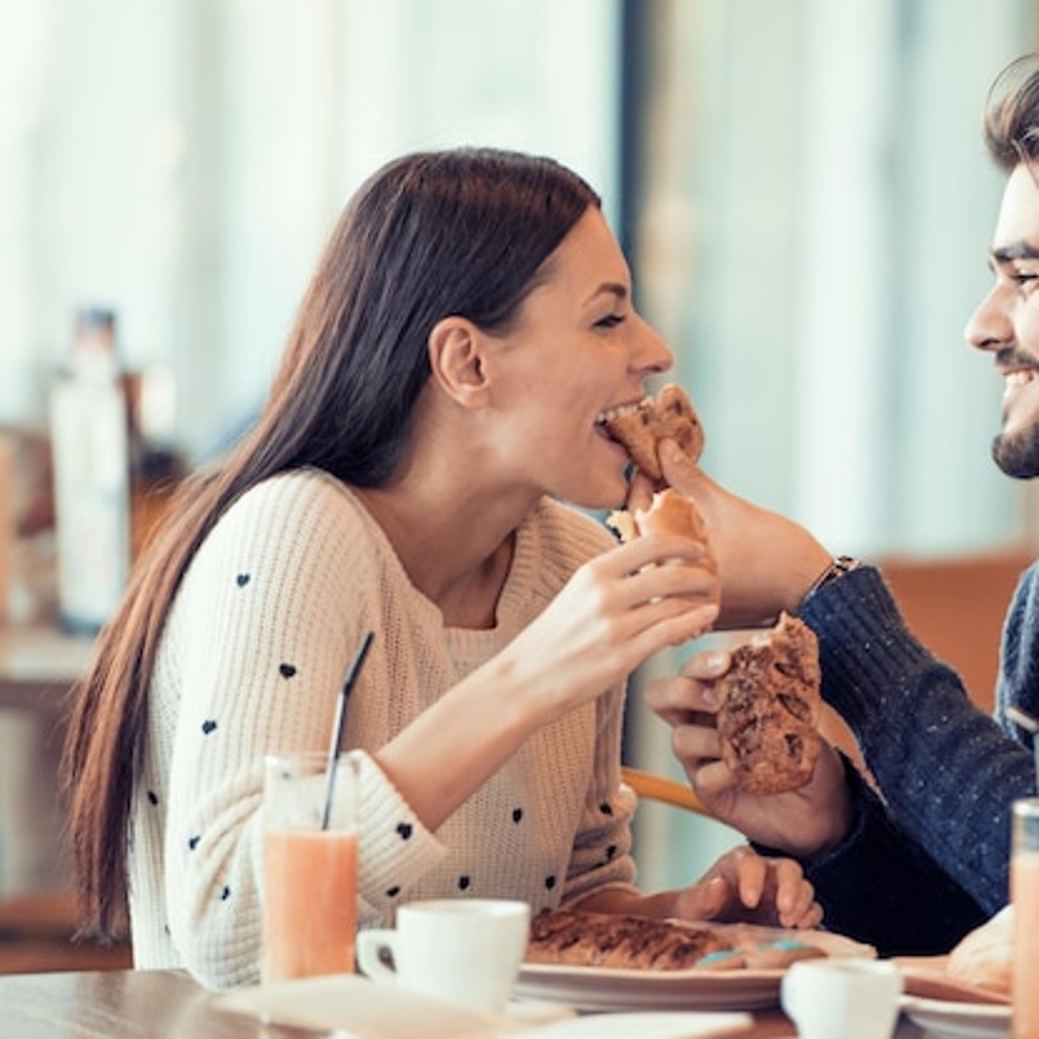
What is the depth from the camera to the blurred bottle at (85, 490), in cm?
492.0
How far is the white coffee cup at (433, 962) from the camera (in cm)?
287.1
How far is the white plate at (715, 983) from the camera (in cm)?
304.1
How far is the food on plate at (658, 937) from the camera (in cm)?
309.6
